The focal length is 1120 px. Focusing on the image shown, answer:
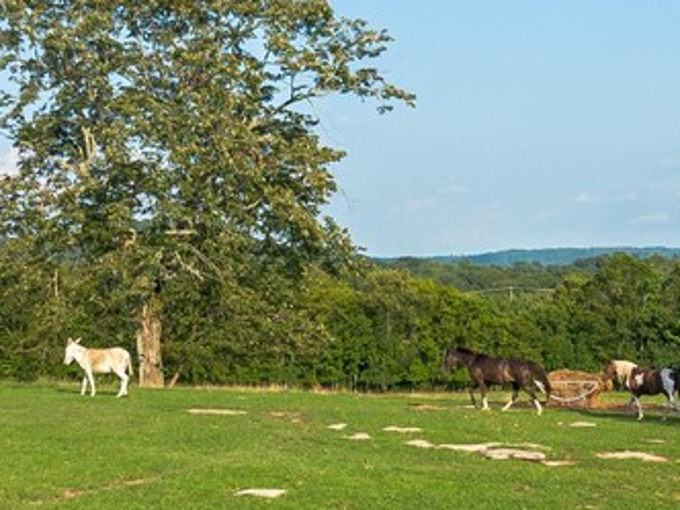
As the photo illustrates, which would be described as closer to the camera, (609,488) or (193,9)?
(609,488)

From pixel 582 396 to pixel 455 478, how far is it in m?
18.3

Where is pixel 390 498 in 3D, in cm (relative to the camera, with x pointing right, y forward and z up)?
(72, 1611, -353)

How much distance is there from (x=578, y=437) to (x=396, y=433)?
4.04 meters

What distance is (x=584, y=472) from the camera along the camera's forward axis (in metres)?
19.4

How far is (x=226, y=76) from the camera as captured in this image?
3889 centimetres

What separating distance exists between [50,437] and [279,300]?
19419 mm

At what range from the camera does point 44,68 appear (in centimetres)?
3987

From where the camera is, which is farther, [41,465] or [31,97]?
[31,97]

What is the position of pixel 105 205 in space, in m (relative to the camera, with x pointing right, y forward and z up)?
(-7.77, 38.47, 1.61)

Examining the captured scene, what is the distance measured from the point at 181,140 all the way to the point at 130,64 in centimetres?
382

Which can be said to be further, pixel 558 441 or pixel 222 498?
pixel 558 441

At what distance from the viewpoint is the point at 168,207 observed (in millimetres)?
37470

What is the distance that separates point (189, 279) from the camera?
39337 millimetres

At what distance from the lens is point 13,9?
129 ft

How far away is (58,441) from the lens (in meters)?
21.2

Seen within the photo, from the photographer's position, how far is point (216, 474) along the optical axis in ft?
58.7

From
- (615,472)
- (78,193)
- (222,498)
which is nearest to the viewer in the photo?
(222,498)

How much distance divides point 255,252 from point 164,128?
5537 millimetres

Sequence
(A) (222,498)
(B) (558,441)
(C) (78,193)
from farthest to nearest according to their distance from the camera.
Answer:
(C) (78,193), (B) (558,441), (A) (222,498)

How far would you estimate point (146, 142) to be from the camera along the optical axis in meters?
38.1

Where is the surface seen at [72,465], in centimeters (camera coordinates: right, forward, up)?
(-427, 1839, -340)

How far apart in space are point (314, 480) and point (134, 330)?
2716 centimetres
